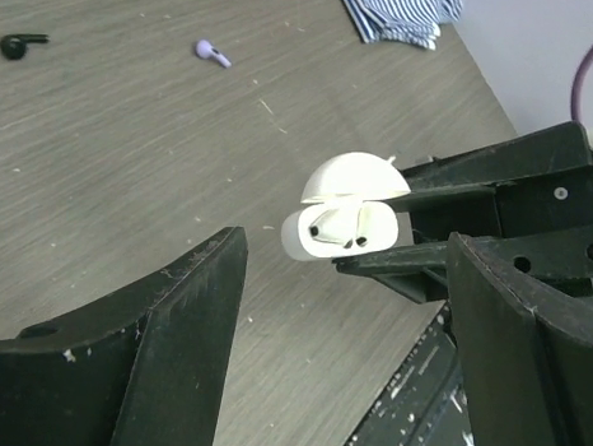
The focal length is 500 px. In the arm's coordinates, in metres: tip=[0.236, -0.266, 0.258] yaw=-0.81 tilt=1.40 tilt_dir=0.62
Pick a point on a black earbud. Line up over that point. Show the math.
Black earbud: at (13, 45)
Spot straight below the gripper: (119, 339)
Gap right in the picture ≈ -0.108 m
Gap up in the picture ≈ 0.174 m
Picture right, in the arm's axes = (cos(yaw), sin(yaw)) = (cos(-0.81), sin(-0.81)) = (0.689, -0.724)
Picture up, in the arm's axes = (-sin(yaw), cos(yaw)) = (0.724, 0.689)
Move = gap right * picture right + gap up * picture up = -0.108 * (0.689, -0.724) + 0.174 * (0.724, 0.689) = (0.052, 0.198) m
New position = tip + move = (0.236, -0.266) + (0.052, 0.198) = (0.288, -0.068) m
Length of the move = sqrt(0.052^2 + 0.198^2) = 0.205 m
Lined up to begin with (within 0.02 m)? 0.205 >= 0.02, so no
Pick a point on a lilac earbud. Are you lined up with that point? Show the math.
Lilac earbud: at (205, 51)
Spot straight below the gripper: (119, 339)
Gap right in the picture ≈ 0.018 m
Gap up in the picture ≈ 0.235 m
Picture right, in the arm's axes = (cos(yaw), sin(yaw)) = (cos(-0.81), sin(-0.81)) = (0.689, -0.724)
Picture up, in the arm's axes = (-sin(yaw), cos(yaw)) = (0.724, 0.689)
Move = gap right * picture right + gap up * picture up = 0.018 * (0.689, -0.724) + 0.235 * (0.724, 0.689) = (0.183, 0.149) m
New position = tip + move = (0.236, -0.266) + (0.183, 0.149) = (0.419, -0.117) m
Length of the move = sqrt(0.183^2 + 0.149^2) = 0.236 m
Lined up (within 0.02 m)? 0.236 >= 0.02, so no
